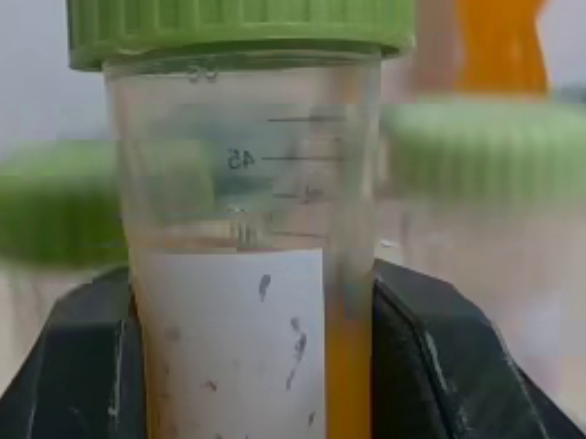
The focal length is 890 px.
Report the depth value at the spot at (244, 417). No need to be exact. 0.08 meters
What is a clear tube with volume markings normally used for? It is normally used for holding and measuring liquid samples.
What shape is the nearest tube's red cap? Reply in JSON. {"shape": "round with ridged sides", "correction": "the cap is green, not red"}
camera to the spot at (188, 199) distance pls
No need to be exact. 0.08 meters
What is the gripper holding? It appears to be holding a clear, green-capped tube with a white label between its dark fingers.
How far from the camera would you say the spot at (158, 140) is? No need to be exact. 0.08 meters
